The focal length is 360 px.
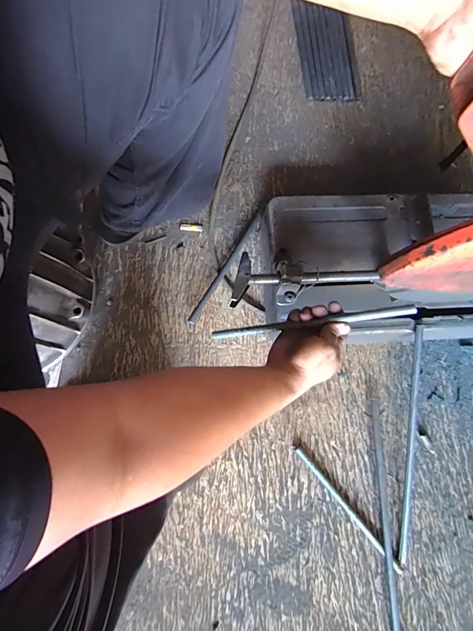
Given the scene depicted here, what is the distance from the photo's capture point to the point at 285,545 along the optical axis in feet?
1.933

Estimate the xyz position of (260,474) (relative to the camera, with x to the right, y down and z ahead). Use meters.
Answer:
(0.040, 0.269, 0.608)

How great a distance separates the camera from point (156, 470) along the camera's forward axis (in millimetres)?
264

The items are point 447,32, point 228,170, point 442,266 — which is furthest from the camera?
point 228,170

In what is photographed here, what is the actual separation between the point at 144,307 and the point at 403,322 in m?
0.448

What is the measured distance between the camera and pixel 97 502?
22.3 centimetres

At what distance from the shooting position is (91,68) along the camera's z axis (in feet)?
1.008

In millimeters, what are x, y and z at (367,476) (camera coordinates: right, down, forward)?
(226, 278, 617)

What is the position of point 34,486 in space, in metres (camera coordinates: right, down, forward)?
(-0.103, 0.087, 0.182)

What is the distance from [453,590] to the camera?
58.5 cm

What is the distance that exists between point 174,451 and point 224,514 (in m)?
0.392

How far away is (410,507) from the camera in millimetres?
608

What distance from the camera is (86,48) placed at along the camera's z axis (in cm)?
29.8

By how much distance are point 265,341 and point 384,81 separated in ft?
1.998

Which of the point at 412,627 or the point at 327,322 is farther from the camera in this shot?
the point at 412,627

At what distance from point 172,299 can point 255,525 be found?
0.410 m

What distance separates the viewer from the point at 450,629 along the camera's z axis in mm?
574

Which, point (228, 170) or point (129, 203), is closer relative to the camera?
point (129, 203)

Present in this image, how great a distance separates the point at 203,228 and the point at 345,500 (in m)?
0.541

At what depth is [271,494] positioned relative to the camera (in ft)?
1.975

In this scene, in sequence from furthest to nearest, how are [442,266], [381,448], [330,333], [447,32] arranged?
1. [381,448]
2. [330,333]
3. [442,266]
4. [447,32]

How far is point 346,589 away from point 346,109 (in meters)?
0.883

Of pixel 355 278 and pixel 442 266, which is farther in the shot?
pixel 355 278
